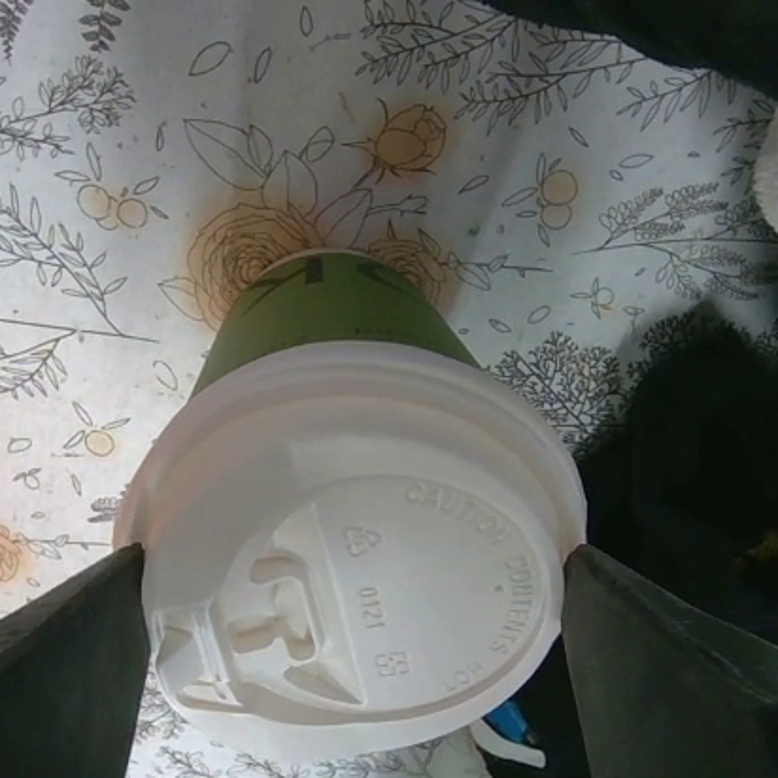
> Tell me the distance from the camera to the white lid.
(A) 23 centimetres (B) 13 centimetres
(B) 13 centimetres
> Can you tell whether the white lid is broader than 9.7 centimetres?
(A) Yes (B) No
(B) No
